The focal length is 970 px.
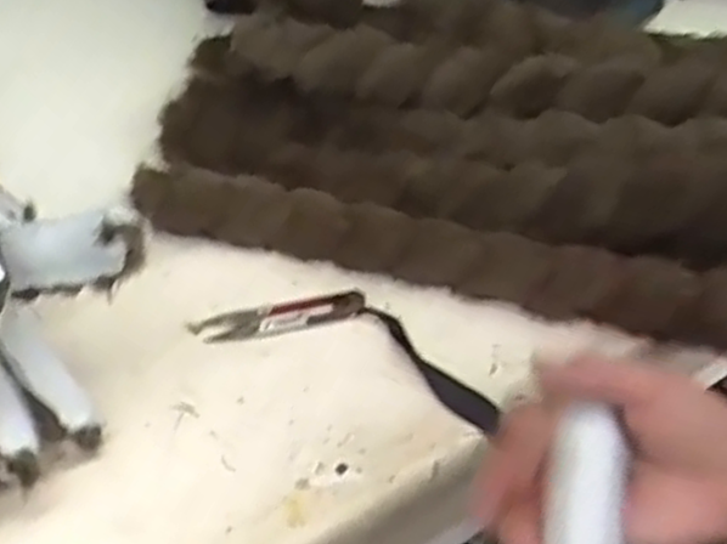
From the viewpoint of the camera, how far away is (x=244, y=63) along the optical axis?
2.168 feet

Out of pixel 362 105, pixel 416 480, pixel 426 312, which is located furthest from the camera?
pixel 362 105

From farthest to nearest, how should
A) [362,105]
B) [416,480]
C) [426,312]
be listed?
[362,105] → [426,312] → [416,480]

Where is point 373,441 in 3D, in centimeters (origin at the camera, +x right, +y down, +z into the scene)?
(0.5, 9.4, 53.7)

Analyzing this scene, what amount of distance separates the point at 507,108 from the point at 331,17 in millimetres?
136

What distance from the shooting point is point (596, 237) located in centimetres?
58.9

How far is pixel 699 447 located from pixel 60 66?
0.737m

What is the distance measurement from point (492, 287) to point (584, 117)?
0.404ft

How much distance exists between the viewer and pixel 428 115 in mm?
637

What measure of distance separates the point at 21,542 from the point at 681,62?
0.482 meters

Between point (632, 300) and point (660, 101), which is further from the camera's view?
point (660, 101)

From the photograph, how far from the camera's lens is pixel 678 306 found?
56.3 centimetres

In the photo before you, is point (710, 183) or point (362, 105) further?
point (362, 105)

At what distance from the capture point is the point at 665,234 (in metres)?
0.576

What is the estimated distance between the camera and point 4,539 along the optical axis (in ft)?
1.613

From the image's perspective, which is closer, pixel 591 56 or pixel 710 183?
pixel 710 183

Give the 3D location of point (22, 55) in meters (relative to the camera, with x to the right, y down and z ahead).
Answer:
(-0.338, -0.215, 0.946)

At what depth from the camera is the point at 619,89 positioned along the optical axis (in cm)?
63.0

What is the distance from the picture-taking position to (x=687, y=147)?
0.588 meters

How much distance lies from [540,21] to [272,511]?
351 millimetres

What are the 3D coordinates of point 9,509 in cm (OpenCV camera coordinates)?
(-18.8, 12.6, 50.3)

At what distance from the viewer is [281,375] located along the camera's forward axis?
567mm

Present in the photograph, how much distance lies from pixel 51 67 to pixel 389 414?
1.921ft
